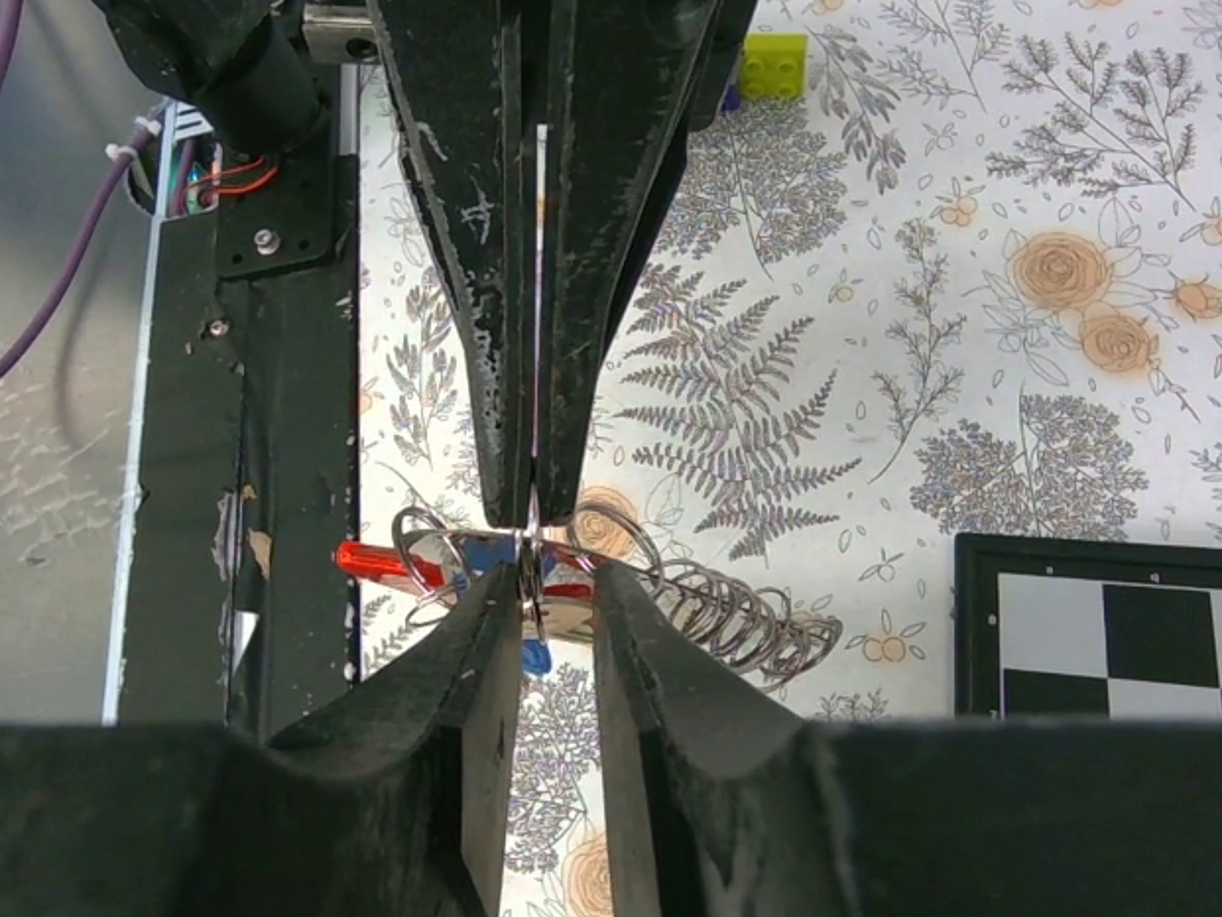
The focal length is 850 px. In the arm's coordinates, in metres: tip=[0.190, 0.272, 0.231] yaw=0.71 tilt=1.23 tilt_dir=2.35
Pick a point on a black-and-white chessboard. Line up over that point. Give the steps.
Black-and-white chessboard: pixel (1112, 630)
Going straight down, the gripper lands at: (674, 697)
Gap right in the image ≈ 0.164 m
Gap up in the image ≈ 0.017 m
Image right, in the arm's axes = (cos(yaw), sin(yaw)) = (cos(0.71), sin(0.71)) = (0.758, 0.652)
Image up, in the arm's axes = (-sin(yaw), cos(yaw)) = (-0.652, 0.758)
Move = gap right × image right + gap up × image up = 0.164 × (0.758, 0.652) + 0.017 × (-0.652, 0.758) = (0.113, 0.120) m
Goal = tip + move = (0.190, 0.272) + (0.113, 0.120) = (0.303, 0.392) m
Length of the move = √(0.113² + 0.120²) = 0.165 m
Lined up before the move (within 0.02 m)? 0.165 ≥ 0.02, so no
